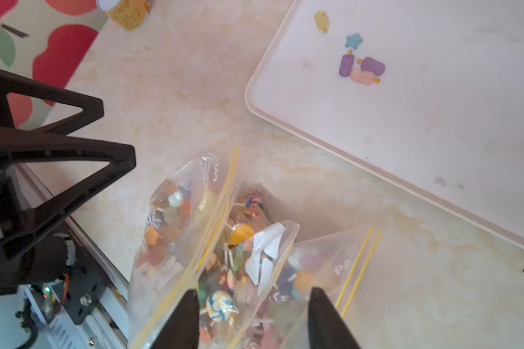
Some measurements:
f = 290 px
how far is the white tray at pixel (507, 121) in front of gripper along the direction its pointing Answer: 8.1 inches along the approach axis.
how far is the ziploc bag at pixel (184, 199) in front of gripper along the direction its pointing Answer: 7.2 inches along the approach axis.
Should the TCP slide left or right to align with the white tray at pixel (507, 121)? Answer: Going by the photo, right.
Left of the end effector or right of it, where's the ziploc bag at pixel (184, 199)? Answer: Left.
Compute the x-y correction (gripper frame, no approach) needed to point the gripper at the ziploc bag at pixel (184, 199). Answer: The sideways and vertical offset from the gripper's axis to the ziploc bag at pixel (184, 199) is 2.8 inches to the left and 3.9 inches down.
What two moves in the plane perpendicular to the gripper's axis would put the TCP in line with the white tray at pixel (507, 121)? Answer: Go 10.0 inches to the right and 0.9 inches down.
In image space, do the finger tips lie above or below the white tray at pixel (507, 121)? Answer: The finger tips appear below the white tray at pixel (507, 121) in the camera image.
